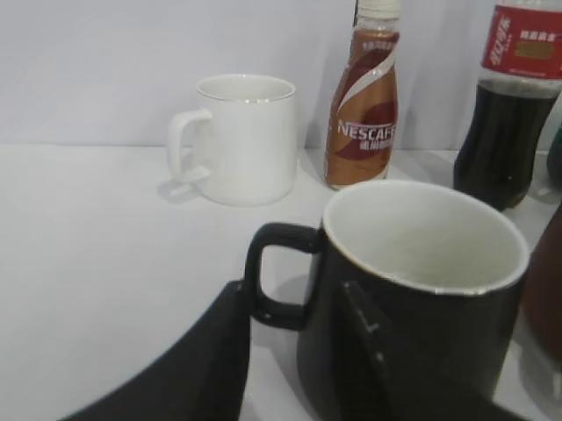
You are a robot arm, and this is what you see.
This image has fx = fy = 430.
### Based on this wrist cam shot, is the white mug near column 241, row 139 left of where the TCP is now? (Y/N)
Y

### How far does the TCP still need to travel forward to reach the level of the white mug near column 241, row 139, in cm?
The white mug near column 241, row 139: 22.1cm.

